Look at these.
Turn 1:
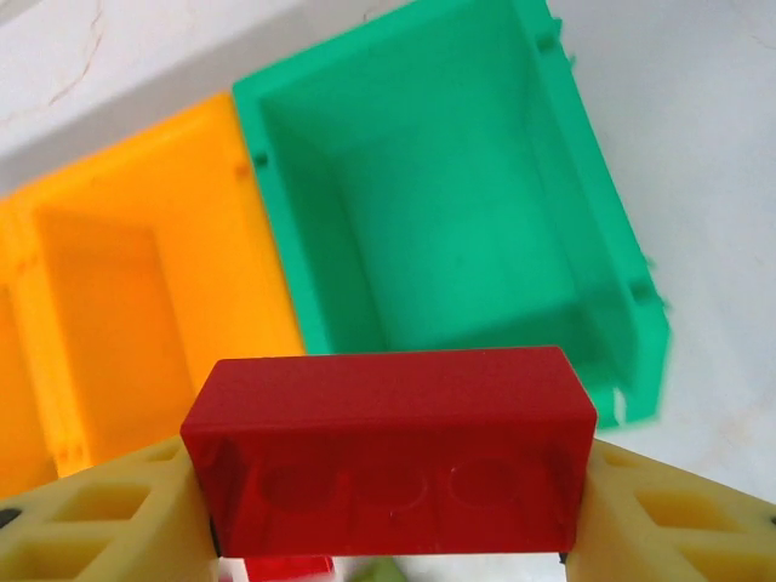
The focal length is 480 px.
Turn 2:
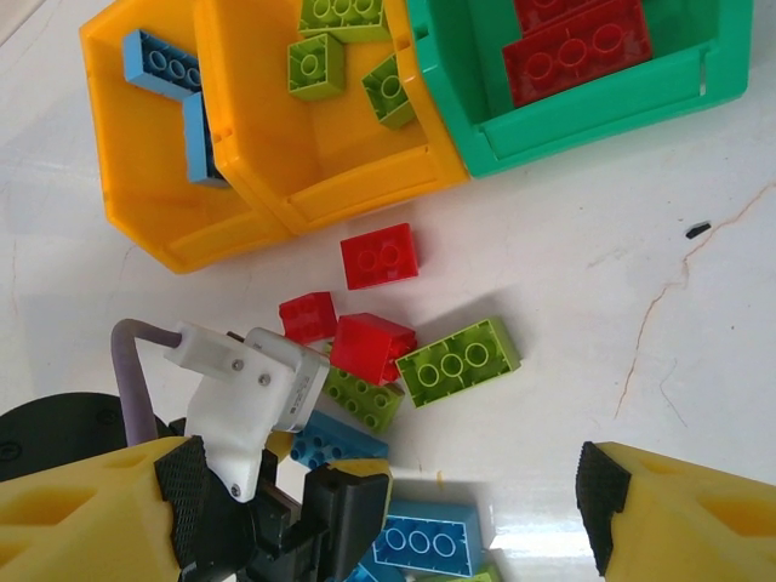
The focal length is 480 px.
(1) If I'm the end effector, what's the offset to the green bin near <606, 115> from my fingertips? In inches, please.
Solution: About 3.8 inches to the right, 1.9 inches up and 6.2 inches forward.
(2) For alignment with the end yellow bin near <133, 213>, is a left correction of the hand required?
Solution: yes
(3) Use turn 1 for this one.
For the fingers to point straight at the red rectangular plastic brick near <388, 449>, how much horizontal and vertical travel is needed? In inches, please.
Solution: Jog 0.0 inches to the left and 0.7 inches up.
